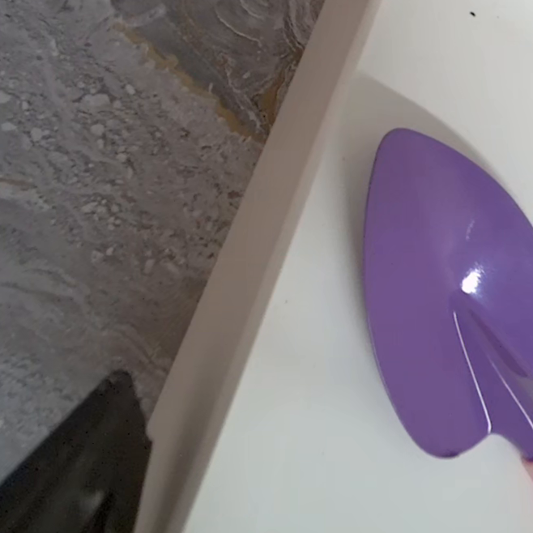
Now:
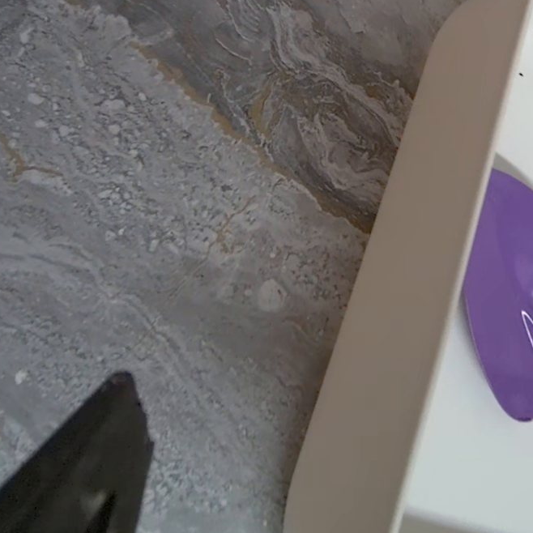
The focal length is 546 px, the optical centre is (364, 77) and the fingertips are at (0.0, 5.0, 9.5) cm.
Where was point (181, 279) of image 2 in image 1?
[183, 303]
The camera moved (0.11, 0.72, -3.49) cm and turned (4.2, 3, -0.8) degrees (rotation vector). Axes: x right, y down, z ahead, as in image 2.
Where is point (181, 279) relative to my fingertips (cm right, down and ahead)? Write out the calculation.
Match in image 1: (183, 303)
Lens distortion: small
Corrected for the turn = (183, 303) rotated by (-4.2, -3, 0.8) degrees = (140, 354)
Parallax in y = 354 − 279 = 75 px
Pixels from centre = 354 − 77 = 277 px
Depth = (focal length × move down − pixels from centre × move ahead) ÷ parallax = (546 × 0.72 − 277 × (-3.49)) ÷ 75 = (393.12 − (-966.73)) ÷ 75 = 1359.85 ÷ 75 = 18.1 cm
Right of the camera ≈ -6.1 cm
Down from the camera ≈ 6.3 cm
Offset = (right, down, depth) − fingertips = (-6.1, 6.3, 18.1) − (0.0, 5.0, 9.5) = (-6.1, 1.3, 8.6) cm
Is that point where the fingertips would close? no
